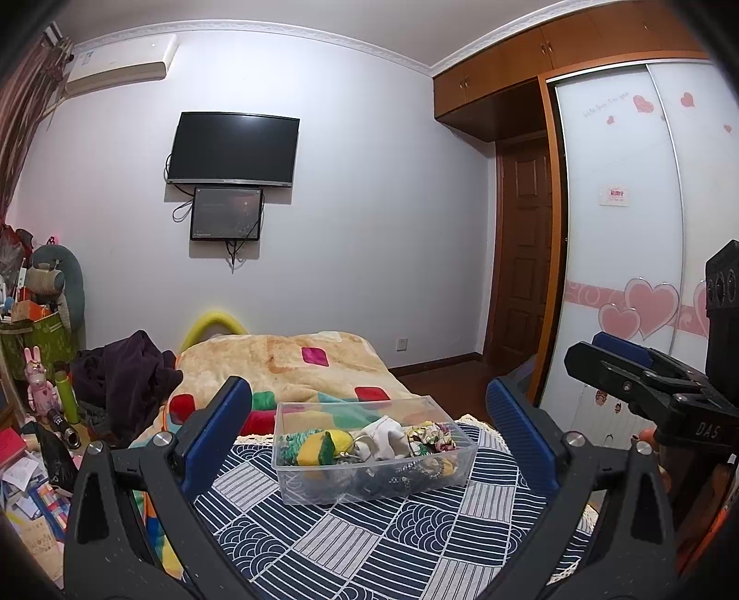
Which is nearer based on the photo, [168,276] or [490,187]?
[168,276]

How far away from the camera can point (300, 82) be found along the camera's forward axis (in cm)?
137.6

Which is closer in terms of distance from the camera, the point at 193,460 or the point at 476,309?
the point at 193,460

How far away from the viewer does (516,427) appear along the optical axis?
8.8 cm

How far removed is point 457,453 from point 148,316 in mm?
1639

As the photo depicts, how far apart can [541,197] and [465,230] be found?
0.69 metres

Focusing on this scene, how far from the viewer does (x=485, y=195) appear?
2.23 m

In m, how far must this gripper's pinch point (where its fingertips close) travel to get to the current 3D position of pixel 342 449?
0.26

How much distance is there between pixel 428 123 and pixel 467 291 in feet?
4.61

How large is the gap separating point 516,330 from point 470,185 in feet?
4.10

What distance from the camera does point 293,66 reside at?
1324mm

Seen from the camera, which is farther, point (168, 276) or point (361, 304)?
point (361, 304)

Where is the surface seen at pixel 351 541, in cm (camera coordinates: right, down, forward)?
(-2.0, 26.6, 22.5)

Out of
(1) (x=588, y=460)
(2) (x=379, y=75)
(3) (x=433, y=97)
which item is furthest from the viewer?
(3) (x=433, y=97)

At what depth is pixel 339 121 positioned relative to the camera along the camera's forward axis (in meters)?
1.55

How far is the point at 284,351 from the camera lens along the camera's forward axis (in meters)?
0.86

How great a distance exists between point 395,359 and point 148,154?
2.14 meters

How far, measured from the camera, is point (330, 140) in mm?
1548

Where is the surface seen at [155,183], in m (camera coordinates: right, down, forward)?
(-1.169, -0.629, 1.130)

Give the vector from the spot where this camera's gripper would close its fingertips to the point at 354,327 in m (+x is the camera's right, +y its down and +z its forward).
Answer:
(-0.100, 0.155, 1.727)

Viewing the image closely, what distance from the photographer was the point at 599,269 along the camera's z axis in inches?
38.50

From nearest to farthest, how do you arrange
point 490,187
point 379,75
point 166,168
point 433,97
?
point 166,168, point 379,75, point 433,97, point 490,187

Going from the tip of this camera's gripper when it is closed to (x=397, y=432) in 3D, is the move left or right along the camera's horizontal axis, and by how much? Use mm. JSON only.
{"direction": "right", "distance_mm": 36}

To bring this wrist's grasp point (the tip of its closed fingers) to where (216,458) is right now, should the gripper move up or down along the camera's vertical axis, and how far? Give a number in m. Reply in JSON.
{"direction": "down", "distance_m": 0.019}

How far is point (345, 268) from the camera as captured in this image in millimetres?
1754

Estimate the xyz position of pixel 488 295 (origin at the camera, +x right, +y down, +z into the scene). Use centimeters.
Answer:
(104.2, -2.9, 233.9)

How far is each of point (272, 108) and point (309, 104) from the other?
0.24 m
